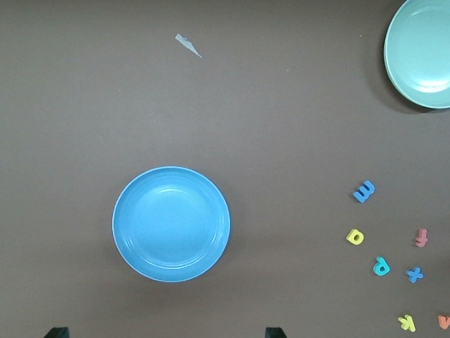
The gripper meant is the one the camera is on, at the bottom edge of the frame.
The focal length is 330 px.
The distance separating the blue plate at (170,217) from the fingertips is 42 cm.
